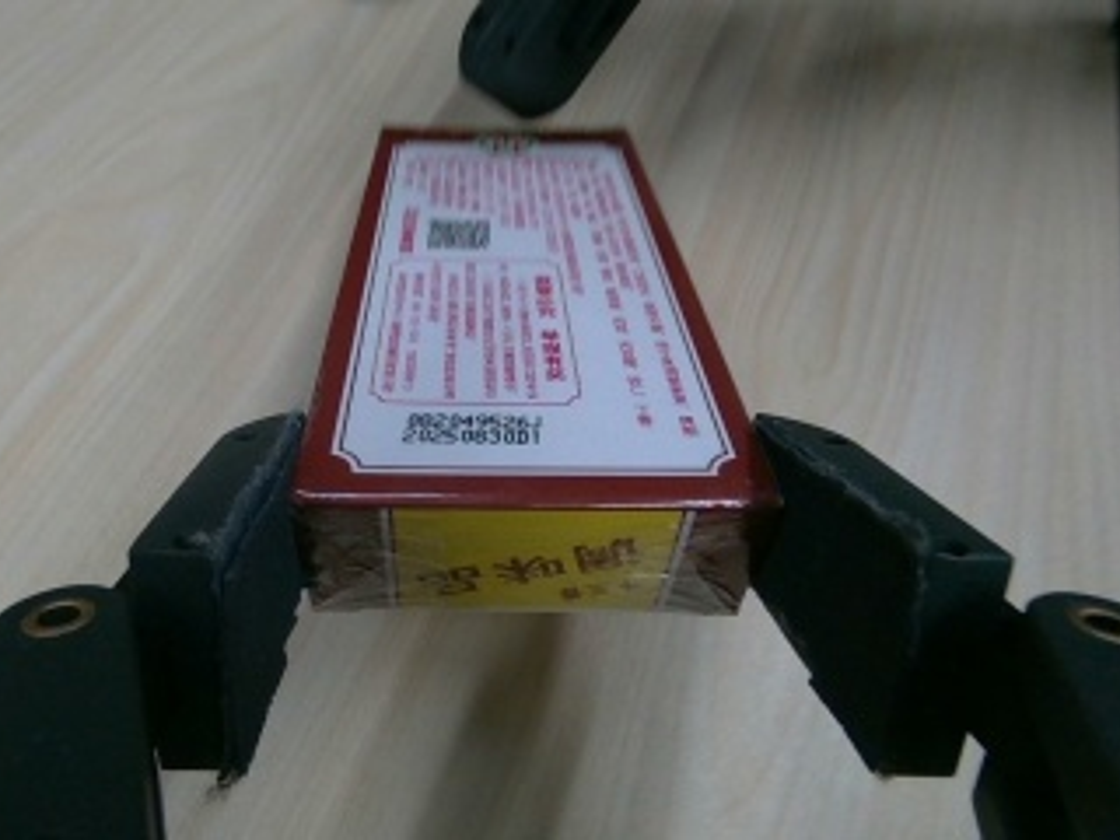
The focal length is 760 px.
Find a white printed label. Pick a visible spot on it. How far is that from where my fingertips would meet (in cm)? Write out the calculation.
Where the fingertips would meet: at (526, 471), depth ≈ 11.4 cm
White printed label: at (526, 376), depth ≈ 8.9 cm
Ahead = object depth - fingertip depth = 8.9 - 11.4 = -2.5 cm
Right of the fingertips ≈ -0.2 cm
Down from the fingertips ≈ -1.3 cm
Total distance = √(ahead² + right² + down²) = √((-2.5)² + (-0.2)² + (-1.3)²) = 2.8 cm
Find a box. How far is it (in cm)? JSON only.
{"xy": [537, 477], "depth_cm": 7.8}
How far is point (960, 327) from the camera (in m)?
0.182
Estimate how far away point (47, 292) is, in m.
0.178
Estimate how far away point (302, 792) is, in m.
0.128
